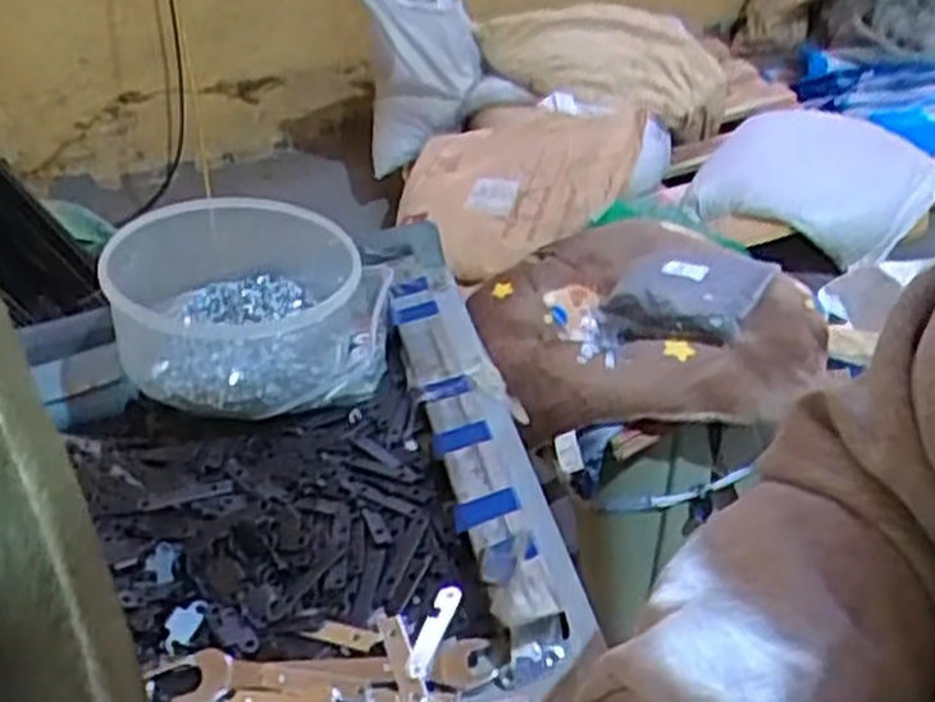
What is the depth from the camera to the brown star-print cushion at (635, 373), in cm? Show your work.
Edges: (482, 344), (817, 307)
Actual size parallel to the image plane ≈ 39.0 cm
Apparent size = √((817 − 482)² + (344 − 307)²) = 337 px
Focal length ≈ 980 px
Distance = focal length × actual size ÷ apparent size = 980 × 39.0 ÷ 337 = 113.4 cm
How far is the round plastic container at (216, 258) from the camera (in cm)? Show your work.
Edges: (98, 282), (392, 282)
Actual size parallel to the image plane ≈ 18.9 cm
Apparent size = 392 − 98 = 294 px
Distance = focal length × actual size ÷ apparent size = 980 × 18.9 ÷ 294 = 63.0 cm
